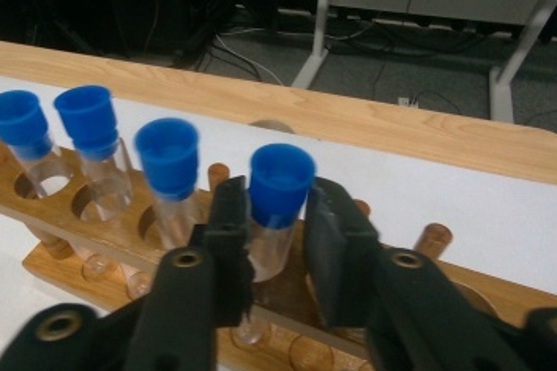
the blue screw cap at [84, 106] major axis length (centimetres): 2.3
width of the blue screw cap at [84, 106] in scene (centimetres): 1.5
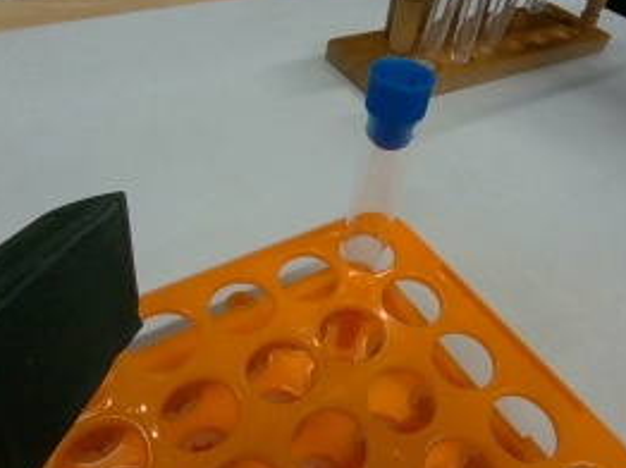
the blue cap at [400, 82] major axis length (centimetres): 2.3
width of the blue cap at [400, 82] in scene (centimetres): 1.5
